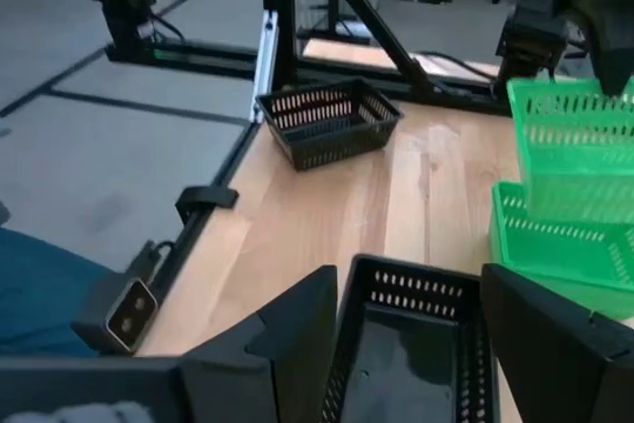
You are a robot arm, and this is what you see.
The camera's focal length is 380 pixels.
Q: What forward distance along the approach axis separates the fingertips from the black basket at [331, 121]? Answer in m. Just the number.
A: 0.442
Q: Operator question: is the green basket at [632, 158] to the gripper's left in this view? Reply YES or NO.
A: NO.
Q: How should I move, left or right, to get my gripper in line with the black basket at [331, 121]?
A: left
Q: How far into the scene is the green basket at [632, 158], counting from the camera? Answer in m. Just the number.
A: 0.300
